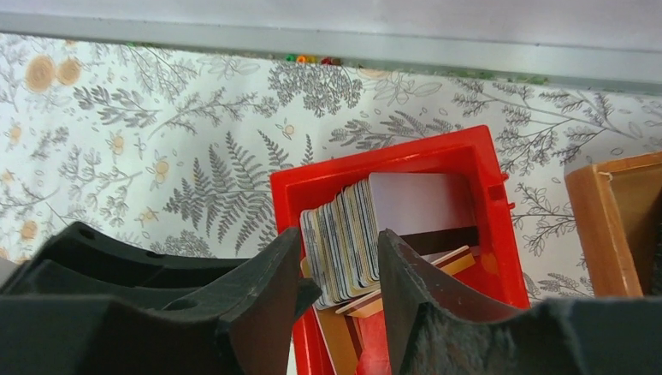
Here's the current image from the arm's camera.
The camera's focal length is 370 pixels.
1. Which of the two, the surface at (109,244) or the surface at (5,304), is further from the camera?
surface at (109,244)
2. What's the as-the-crow-flies distance from the surface at (343,109) to the surface at (5,304) in m? Just the number.
0.264
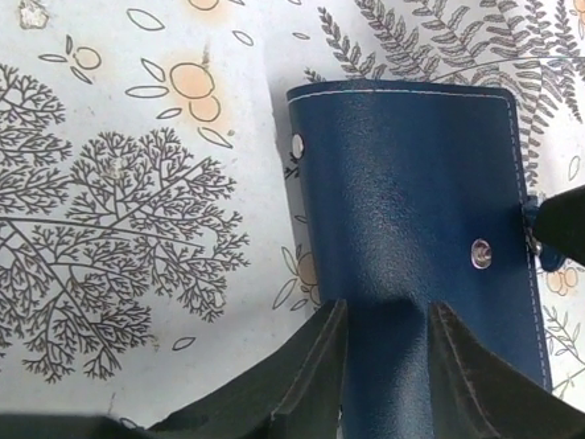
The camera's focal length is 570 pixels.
3. What's the as-the-crow-flies distance from the surface at (131,411) to the surface at (260,204) in m? Just the number.
0.061
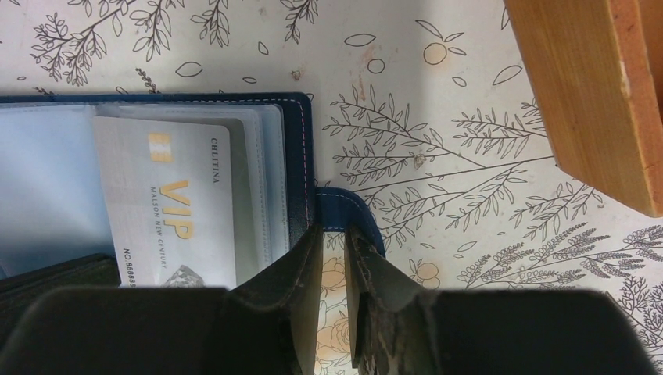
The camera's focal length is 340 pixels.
4. What's the as-the-crow-flies distance from the surface at (491,337) to the surface at (482,224) in m? Just the number.
0.134
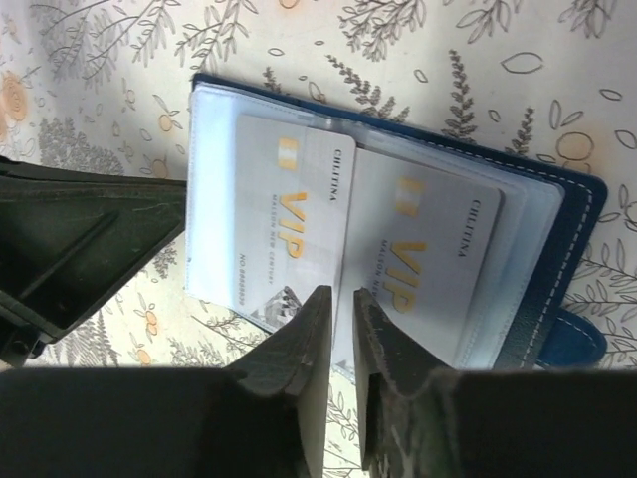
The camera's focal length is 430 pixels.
5. What's the as-the-crow-flies distance from the surface at (507,329) to the surface at (208,46) in m? Just the number.
0.157
